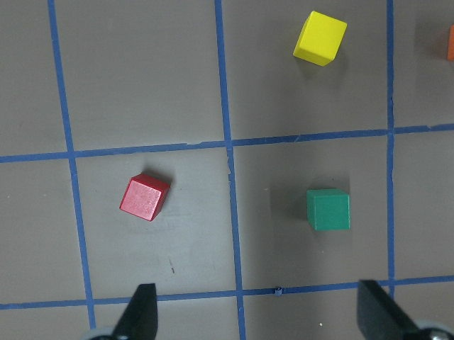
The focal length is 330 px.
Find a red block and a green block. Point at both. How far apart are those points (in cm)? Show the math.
Red block: pixel (145, 194), depth: about 45.7 cm
Green block: pixel (328, 205), depth: about 45.7 cm
Offset in the image plane: about 25.5 cm
Depth offset = 45.7 - 45.7 = 0.0 cm
Distance = sqrt(offset in the image plane^2 + depth offset^2) = sqrt(25.5^2 + 0.0^2) = 25.5 cm
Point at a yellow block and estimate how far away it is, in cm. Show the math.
Pixel: (322, 32)
Edge pixels: (300, 32), (339, 46)
Apparent size = sqrt((339 - 300)^2 + (46 - 32)^2) = 41 px
Real size: about 5.4 cm
Distance = focal length * real size / apparent size = 330 * 5.4 / 41 = 43.5 cm
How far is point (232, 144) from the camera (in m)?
0.493
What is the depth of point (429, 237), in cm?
50.8
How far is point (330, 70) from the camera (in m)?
0.477
